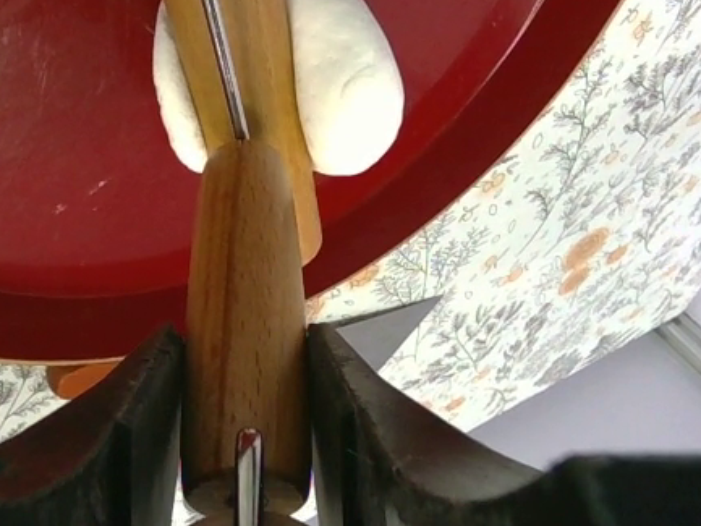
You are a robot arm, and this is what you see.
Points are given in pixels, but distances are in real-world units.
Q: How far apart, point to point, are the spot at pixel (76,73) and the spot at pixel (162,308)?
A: ~10.4 cm
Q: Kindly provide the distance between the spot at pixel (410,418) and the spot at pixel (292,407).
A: ~3.5 cm
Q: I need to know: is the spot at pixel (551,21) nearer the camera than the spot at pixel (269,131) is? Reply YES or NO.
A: NO
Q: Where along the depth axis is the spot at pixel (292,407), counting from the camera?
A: ~12.3 cm
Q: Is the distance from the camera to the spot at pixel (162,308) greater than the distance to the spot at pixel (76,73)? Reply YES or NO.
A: YES
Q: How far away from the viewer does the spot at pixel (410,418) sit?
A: ~9.4 cm
